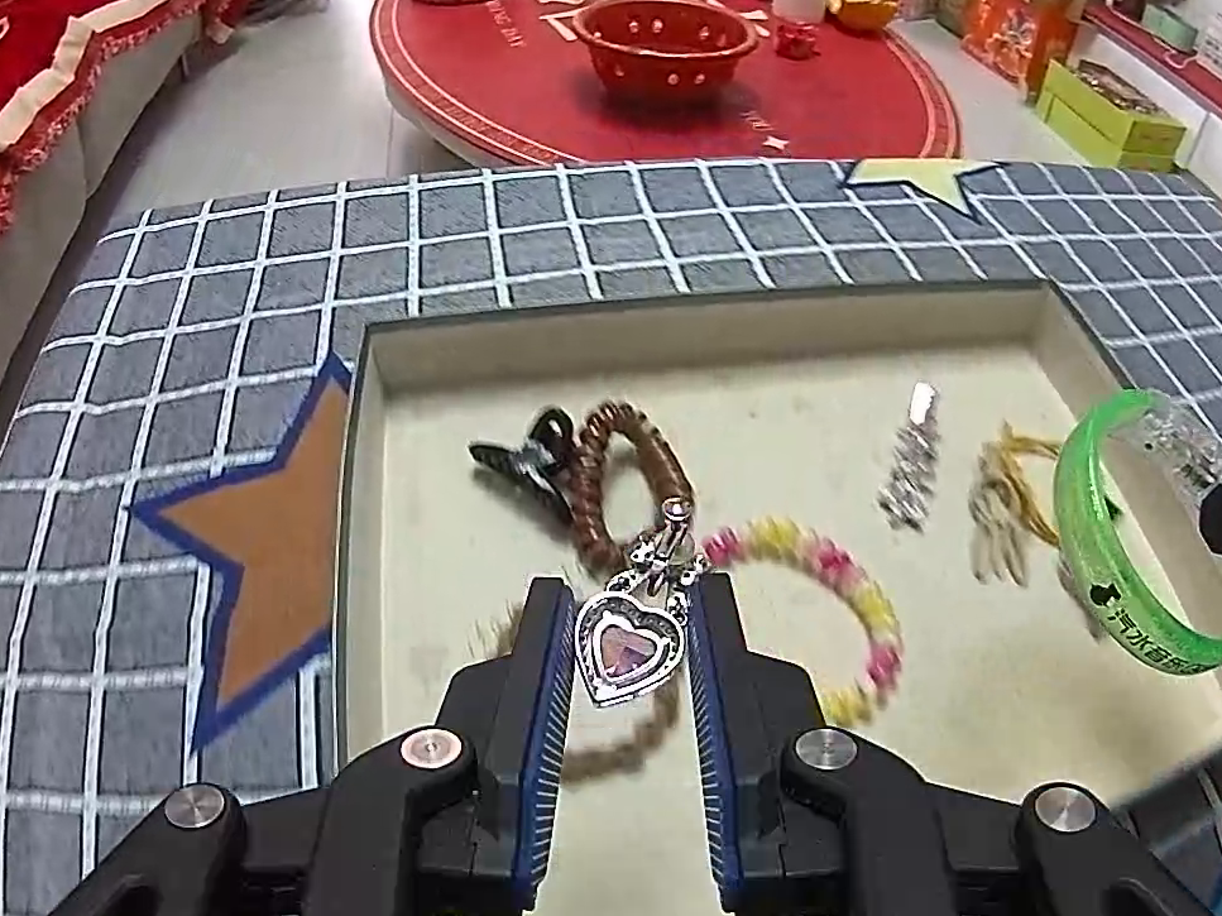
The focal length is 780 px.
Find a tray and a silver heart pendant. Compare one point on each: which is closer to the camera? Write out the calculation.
Tray: pixel (775, 398), depth: about 29.5 cm
Silver heart pendant: pixel (627, 643), depth: about 12.6 cm
Depths: 12.6 < 29.5
Answer: silver heart pendant
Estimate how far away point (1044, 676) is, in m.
0.216
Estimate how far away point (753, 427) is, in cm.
28.3
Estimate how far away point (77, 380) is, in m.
0.284
